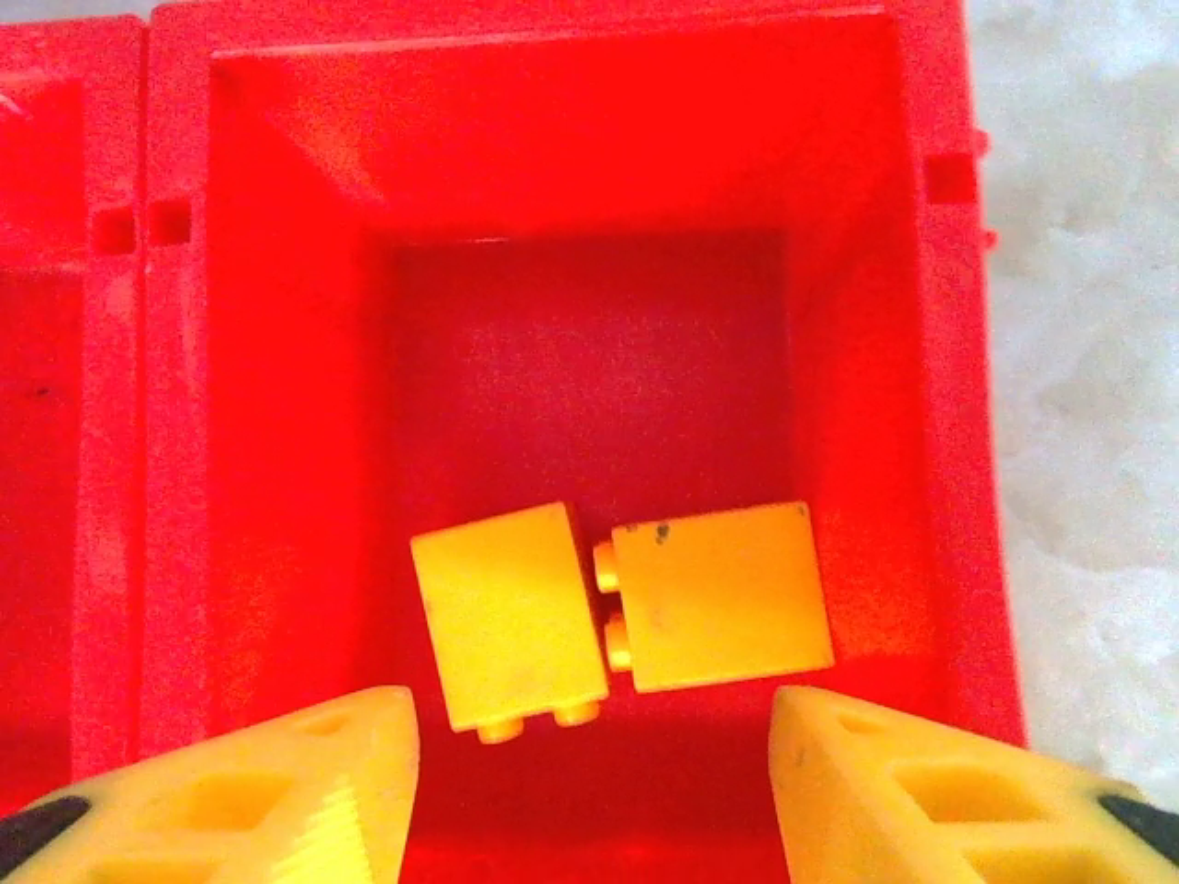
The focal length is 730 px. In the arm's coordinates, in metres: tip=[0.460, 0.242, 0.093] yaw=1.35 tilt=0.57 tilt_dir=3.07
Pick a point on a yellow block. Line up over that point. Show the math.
Yellow block: at (513, 636)
Where the gripper would land: (616, 658)
Gap right in the image ≈ -0.019 m
Gap up in the image ≈ 0.004 m
Image right, in the arm's axes = (cos(yaw), sin(yaw)) = (cos(1.35), sin(1.35)) = (0.219, 0.976)
Image up, in the arm's axes = (-sin(yaw), cos(yaw)) = (-0.976, 0.219)
Move = gap right · image right + gap up · image up = -0.019 · (0.219, 0.976) + 0.004 · (-0.976, 0.219) = (-0.008, -0.018) m
New position = tip + move = (0.460, 0.242) + (-0.008, -0.018) = (0.452, 0.224) m
Length of the move = √((-0.008)² + (-0.018)²) = 0.01970 m
Lined up to begin with (within 0.02 m)? 0.01970 < 0.02, so yes
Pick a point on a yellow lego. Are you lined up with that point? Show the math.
Yellow lego: at (723, 590)
Where the gripper would land: (616, 658)
Gap right in the image ≈ 0.021 m
Gap up in the image ≈ 0.013 m
Image right, in the arm's axes = (cos(yaw), sin(yaw)) = (cos(1.35), sin(1.35)) = (0.219, 0.976)
Image up, in the arm's axes = (-sin(yaw), cos(yaw)) = (-0.976, 0.219)
Move = gap right · image right + gap up · image up = 0.021 · (0.219, 0.976) + 0.013 · (-0.976, 0.219) = (-0.008, 0.023) m
New position = tip + move = (0.460, 0.242) + (-0.008, 0.023) = (0.452, 0.265) m
Length of the move = √((-0.008)² + 0.023²) = 0.024 m
Lined up (within 0.02 m)? 0.024 ≥ 0.02, so no
